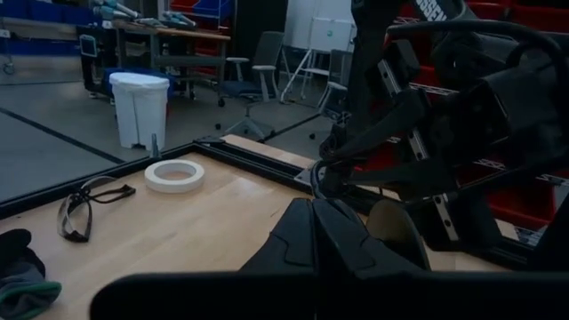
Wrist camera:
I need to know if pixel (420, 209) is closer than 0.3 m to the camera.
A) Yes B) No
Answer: A
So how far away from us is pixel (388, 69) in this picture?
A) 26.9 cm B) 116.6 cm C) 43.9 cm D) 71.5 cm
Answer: A
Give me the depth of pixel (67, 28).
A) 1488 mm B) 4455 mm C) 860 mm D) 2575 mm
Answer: B
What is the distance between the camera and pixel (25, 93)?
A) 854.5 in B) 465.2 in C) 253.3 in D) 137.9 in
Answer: D
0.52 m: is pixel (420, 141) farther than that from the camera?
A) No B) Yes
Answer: A
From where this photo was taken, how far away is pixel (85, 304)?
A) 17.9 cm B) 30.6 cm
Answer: B
